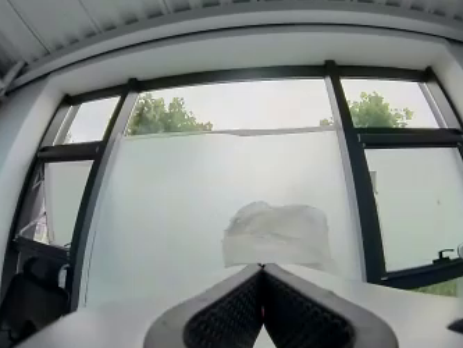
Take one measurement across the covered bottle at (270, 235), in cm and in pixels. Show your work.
Real size ≈ 25.3 cm
Opposite edges: (225, 232), (329, 239)
Size in pixels = √((329 − 225)² + (239 − 232)²) = 104 px
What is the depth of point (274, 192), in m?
1.175
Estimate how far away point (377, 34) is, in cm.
126.9
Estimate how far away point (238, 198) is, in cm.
118.0
